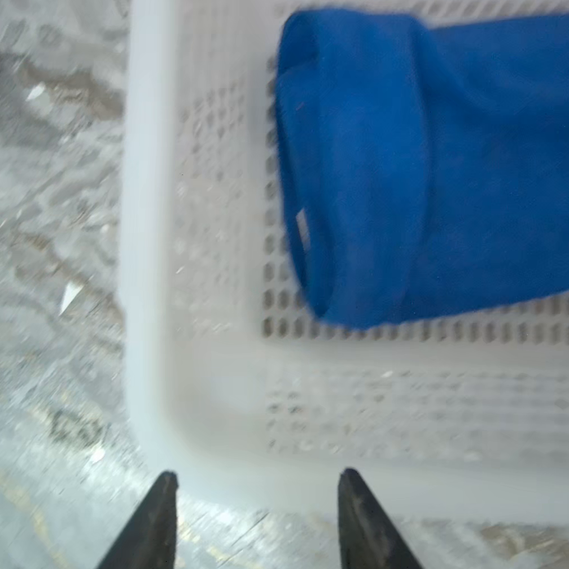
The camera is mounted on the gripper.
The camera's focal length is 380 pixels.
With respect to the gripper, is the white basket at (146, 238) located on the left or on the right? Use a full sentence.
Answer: From the hand's current position, the white basket at (146, 238) is to the left.
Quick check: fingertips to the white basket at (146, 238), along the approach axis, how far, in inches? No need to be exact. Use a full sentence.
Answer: Looking down the gripper's axis, the fingertips are behind the white basket at (146, 238) by 3 inches.
